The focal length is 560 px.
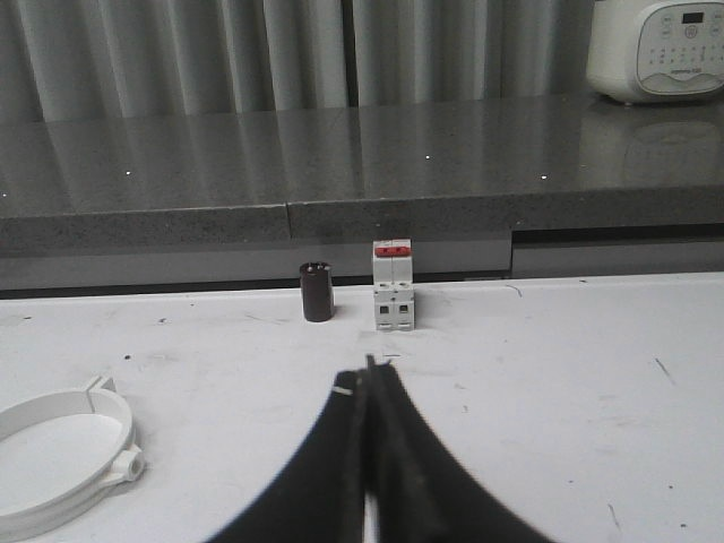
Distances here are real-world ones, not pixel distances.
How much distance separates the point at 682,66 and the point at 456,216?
1.861ft

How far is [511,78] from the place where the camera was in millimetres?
1209

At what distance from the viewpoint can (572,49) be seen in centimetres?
116.2

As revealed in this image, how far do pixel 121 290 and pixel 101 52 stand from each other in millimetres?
795

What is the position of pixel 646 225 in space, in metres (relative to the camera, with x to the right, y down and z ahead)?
(0.282, -0.032, 0.551)

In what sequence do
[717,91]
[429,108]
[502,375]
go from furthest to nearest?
[429,108]
[717,91]
[502,375]

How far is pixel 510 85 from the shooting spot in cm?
121.3

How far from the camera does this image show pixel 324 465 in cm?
7.8

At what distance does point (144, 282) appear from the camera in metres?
0.619

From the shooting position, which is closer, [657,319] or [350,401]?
[350,401]

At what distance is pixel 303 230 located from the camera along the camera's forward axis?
0.579m

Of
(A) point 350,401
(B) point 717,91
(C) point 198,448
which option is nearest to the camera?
(A) point 350,401

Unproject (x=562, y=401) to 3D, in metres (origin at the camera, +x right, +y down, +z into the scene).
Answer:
(0.147, 0.103, 0.404)

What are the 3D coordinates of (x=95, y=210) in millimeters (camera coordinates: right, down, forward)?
(-276, -50, 590)

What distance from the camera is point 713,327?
478 millimetres

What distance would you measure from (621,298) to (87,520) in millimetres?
473

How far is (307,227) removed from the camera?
1.895ft

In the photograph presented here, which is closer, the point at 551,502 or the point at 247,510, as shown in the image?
the point at 247,510

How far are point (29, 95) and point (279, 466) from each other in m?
1.226

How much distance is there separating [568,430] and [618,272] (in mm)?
266

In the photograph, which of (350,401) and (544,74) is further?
(544,74)

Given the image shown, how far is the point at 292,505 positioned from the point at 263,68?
122.4 centimetres

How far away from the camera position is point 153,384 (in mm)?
462
